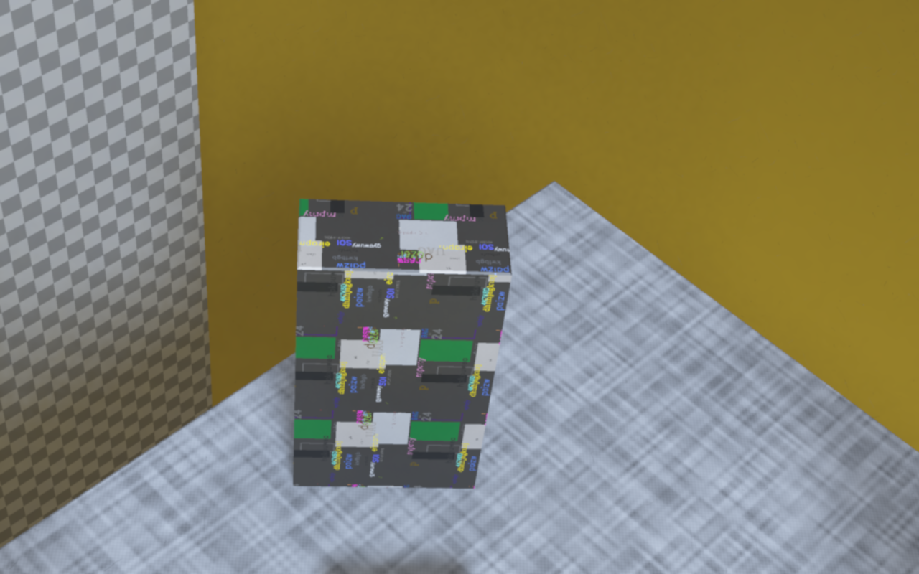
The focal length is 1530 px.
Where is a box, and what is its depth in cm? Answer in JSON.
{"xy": [396, 341], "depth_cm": 66.2}
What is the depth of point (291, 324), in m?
1.850
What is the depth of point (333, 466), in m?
0.730
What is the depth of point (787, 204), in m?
2.072
